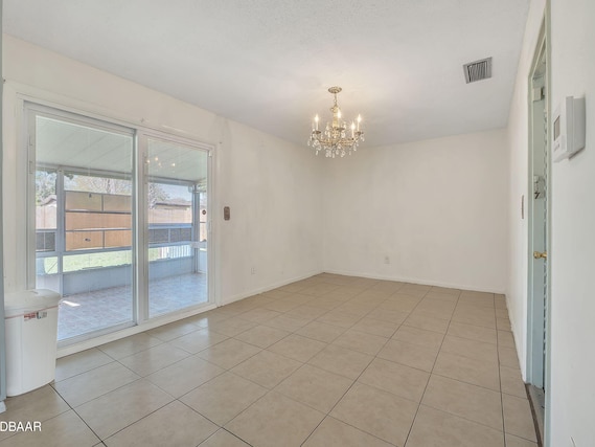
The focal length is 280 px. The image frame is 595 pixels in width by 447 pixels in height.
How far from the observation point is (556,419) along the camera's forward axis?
1243mm

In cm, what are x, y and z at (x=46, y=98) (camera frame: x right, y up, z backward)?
(-222, 110, -246)

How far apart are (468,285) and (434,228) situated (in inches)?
44.1

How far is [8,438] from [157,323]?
67.5 inches

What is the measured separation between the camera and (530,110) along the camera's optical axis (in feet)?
6.99

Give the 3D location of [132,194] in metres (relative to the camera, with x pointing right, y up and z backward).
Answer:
(-1.89, 0.33, -3.20)

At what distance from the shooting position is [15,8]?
2.01 meters

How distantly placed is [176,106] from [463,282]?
5.34m

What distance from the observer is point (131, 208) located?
3.20m

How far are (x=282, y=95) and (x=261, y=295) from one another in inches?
120

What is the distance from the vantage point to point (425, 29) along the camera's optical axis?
2.27 meters

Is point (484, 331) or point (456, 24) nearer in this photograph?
point (456, 24)

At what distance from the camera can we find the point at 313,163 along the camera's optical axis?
6.20m

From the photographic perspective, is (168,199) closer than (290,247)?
Yes

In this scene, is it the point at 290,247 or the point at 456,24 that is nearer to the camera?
the point at 456,24

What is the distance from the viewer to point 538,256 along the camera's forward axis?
197 centimetres

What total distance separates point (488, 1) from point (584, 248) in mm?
1961

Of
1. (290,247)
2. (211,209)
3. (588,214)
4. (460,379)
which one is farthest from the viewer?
(290,247)

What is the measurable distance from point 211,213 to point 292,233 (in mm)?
1993

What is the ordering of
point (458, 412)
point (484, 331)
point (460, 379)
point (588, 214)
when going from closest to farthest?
point (588, 214) < point (458, 412) < point (460, 379) < point (484, 331)

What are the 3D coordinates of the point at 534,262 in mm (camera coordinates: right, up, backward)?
(1731, -282, -2113)

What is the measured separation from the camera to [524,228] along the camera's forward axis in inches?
92.9

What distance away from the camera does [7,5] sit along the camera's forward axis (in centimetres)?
198
